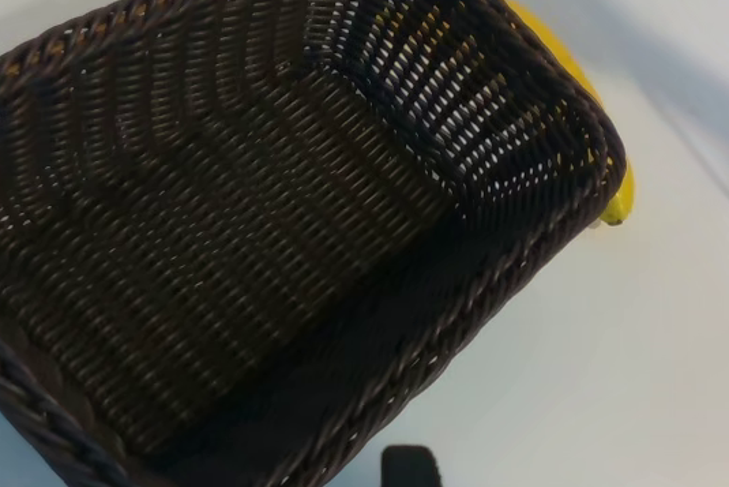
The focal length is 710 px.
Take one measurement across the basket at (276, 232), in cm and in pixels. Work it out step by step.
Physical span: about 14.4 cm
Edges: (83, 15), (420, 393)
Span in pixels = sqrt((420 - 83)^2 + (393 - 15)^2) = 506 px
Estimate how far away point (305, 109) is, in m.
0.281
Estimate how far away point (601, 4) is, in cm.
37.4
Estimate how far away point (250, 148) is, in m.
0.268
